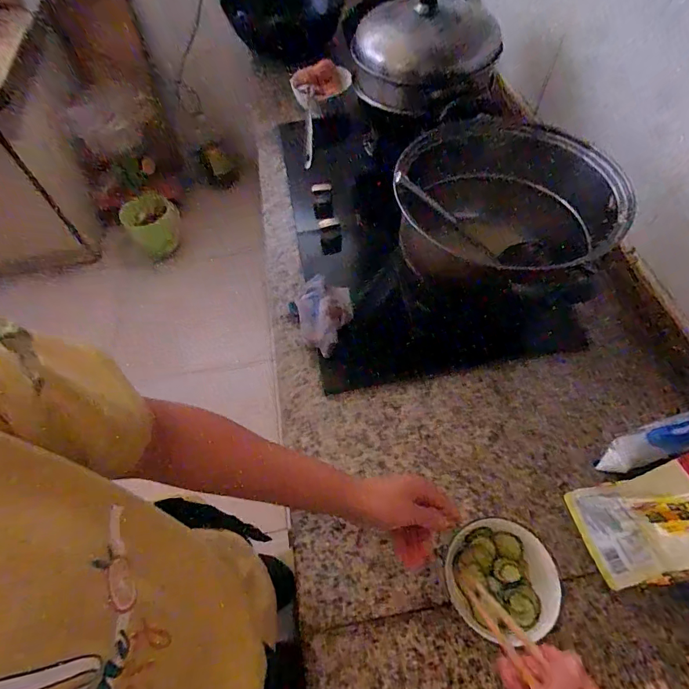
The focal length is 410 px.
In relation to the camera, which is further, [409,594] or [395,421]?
[395,421]

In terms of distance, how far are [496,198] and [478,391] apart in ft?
0.90

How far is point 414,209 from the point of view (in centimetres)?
55.2

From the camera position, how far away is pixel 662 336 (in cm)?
57.7

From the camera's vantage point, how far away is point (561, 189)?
54.3 centimetres

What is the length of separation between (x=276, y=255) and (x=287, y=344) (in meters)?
0.19

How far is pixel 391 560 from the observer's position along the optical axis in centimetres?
50.1

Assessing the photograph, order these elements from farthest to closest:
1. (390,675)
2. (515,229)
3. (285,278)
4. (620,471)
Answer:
(285,278), (515,229), (620,471), (390,675)

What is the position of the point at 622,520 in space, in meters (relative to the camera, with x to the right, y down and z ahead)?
(0.315, 0.200, 0.466)

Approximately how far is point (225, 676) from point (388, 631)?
0.19 metres

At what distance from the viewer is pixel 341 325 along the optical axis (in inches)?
25.83

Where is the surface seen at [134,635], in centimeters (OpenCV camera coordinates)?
(-12.7, 17.6, 24.8)

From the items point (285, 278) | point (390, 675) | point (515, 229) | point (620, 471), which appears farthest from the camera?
point (285, 278)

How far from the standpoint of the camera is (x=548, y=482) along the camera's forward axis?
0.54 m

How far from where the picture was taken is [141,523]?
11.17 inches

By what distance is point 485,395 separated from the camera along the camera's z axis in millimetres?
609

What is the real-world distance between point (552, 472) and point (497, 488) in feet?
0.25

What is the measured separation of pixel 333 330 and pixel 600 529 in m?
0.43

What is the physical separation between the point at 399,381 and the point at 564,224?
0.32m

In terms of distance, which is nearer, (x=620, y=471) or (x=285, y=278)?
(x=620, y=471)

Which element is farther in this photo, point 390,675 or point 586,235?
point 586,235

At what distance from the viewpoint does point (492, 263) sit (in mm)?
627

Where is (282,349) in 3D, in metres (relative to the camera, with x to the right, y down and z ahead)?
(-0.100, 0.008, 0.662)
